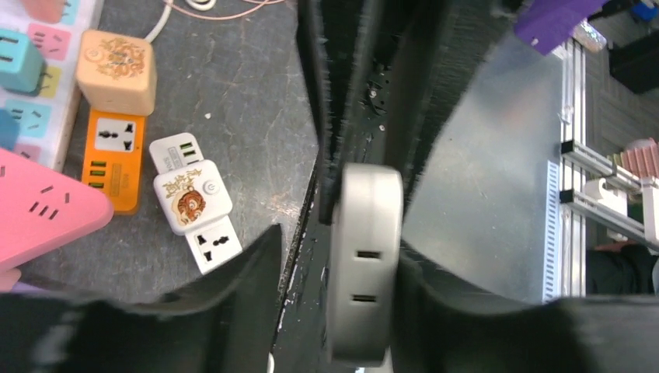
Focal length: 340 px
Ranked by vertical place in the image, with rank 1 nearest the top edge, which of the pink triangular power strip at (56,210) or the tan cube adapter has the lower-numbered rank?
the tan cube adapter
Discarding the one that sits lower in the picture, which of the tan cube adapter or the pink triangular power strip at (56,210) is kept?
the tan cube adapter
Would the NumPy slice img[:, img.shape[1] // 2:] include the white power strip at (44,110)?
no
